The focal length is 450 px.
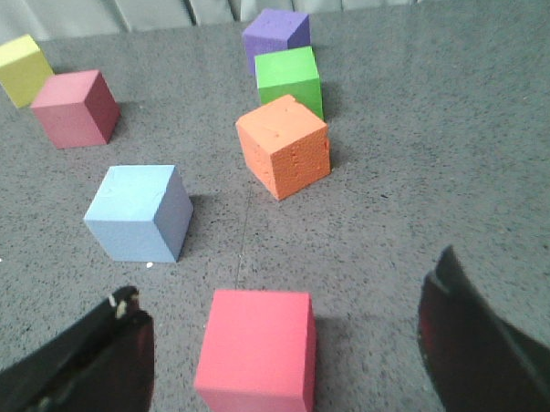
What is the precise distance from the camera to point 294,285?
1.164ft

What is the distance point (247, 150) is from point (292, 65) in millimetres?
104

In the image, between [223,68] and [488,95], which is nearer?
[488,95]

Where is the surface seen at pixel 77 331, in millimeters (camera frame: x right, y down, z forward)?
(-40, 25, 91)

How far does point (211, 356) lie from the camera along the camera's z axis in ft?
0.868

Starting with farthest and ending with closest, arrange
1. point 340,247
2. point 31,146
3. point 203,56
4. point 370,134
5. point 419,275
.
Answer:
point 203,56 > point 31,146 > point 370,134 > point 340,247 > point 419,275

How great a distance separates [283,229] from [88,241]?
0.591 feet

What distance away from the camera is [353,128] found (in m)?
0.465

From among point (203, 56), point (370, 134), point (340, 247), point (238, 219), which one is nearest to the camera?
point (340, 247)

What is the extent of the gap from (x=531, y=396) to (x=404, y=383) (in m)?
0.249

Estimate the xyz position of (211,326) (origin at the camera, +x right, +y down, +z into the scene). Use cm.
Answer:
(-3.9, 7.3, 27.6)

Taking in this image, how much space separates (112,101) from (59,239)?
184 millimetres

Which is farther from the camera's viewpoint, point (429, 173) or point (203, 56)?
point (203, 56)

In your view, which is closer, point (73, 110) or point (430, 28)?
point (73, 110)

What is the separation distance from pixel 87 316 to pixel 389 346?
0.846 feet

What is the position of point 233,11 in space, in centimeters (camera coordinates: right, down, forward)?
(-6.2, -28.7, 65.6)

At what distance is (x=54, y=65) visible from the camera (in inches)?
25.47

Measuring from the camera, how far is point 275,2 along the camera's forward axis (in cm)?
63.6

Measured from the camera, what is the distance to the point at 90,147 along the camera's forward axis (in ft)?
1.664

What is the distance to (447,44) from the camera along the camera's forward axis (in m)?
0.541

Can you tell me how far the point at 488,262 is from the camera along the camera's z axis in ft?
1.132

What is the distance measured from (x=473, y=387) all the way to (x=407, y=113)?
0.415 metres

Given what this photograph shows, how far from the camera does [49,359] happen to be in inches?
3.21
